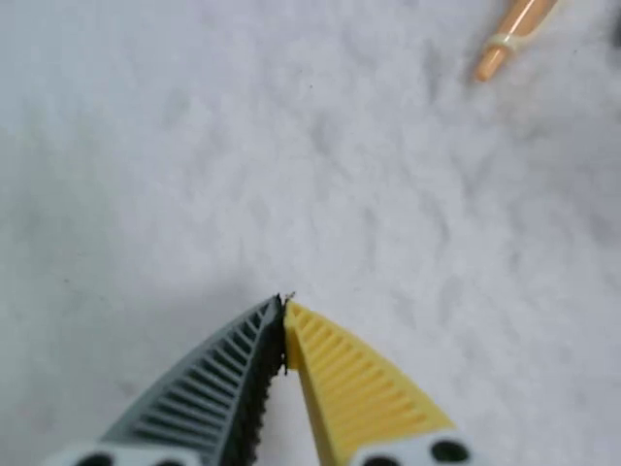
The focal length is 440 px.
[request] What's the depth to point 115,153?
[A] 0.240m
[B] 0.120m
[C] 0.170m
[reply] C
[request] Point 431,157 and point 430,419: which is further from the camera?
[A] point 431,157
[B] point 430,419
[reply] A
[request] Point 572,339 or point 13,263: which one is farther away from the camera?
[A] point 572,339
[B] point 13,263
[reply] B
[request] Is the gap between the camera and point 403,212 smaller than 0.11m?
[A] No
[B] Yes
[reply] A
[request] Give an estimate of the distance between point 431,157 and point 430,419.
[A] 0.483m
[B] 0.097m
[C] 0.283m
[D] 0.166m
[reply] B
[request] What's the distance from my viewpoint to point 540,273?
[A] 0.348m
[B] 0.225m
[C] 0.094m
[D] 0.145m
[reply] D
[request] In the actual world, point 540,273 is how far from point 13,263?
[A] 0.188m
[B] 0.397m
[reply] A
